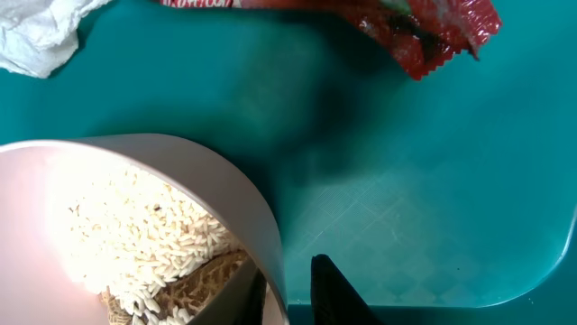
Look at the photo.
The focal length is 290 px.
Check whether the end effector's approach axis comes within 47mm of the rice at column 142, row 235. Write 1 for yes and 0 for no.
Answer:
0
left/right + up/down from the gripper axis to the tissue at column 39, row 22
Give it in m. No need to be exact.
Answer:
left 0.09m; up 0.07m
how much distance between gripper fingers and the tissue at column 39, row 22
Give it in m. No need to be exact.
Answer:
approximately 0.12m
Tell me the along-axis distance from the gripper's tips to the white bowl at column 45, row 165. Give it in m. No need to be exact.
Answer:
approximately 0.03m
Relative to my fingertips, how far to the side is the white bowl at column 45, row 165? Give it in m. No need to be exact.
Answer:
left 0.09m
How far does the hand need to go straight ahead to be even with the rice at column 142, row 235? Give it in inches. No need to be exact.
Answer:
approximately 1in
